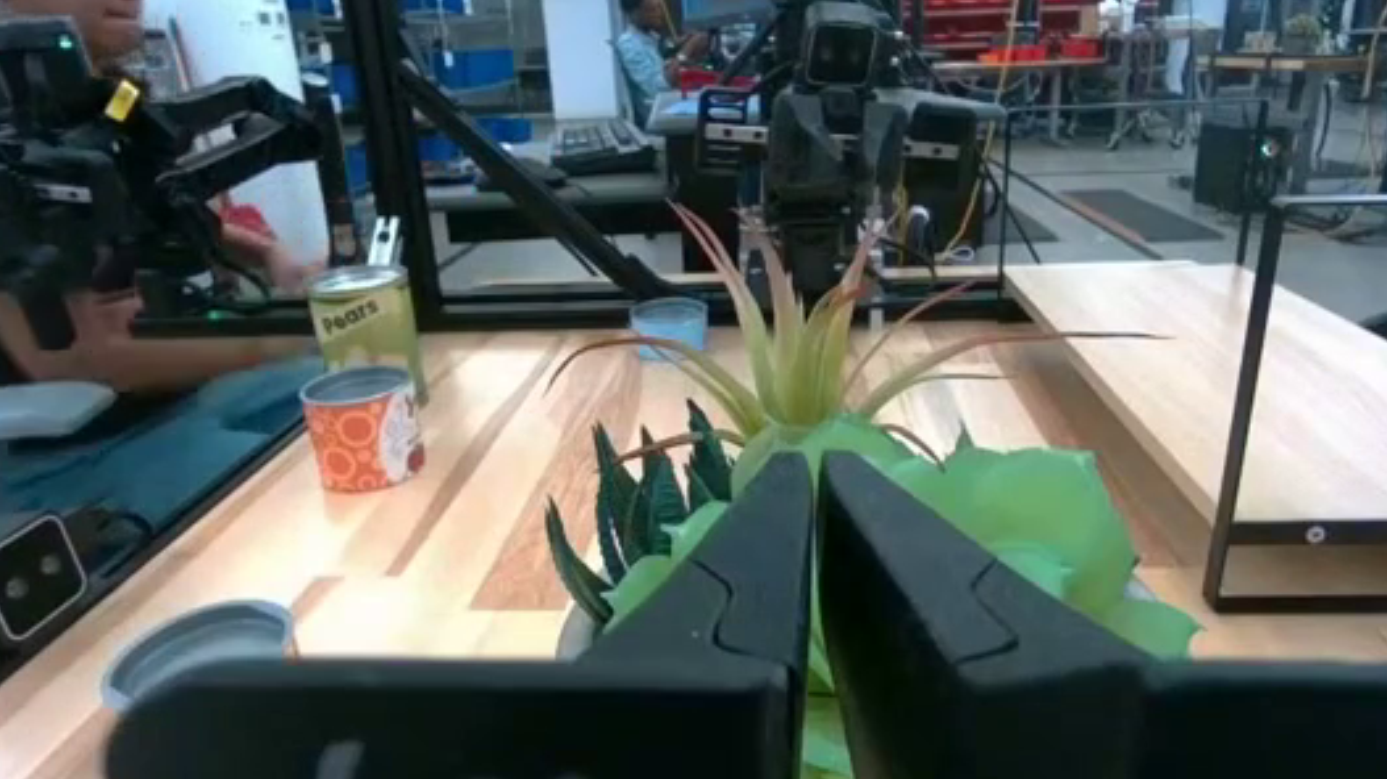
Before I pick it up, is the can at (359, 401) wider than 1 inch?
yes
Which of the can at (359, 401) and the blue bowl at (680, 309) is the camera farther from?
blue bowl
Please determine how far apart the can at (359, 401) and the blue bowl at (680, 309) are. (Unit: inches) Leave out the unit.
12.7
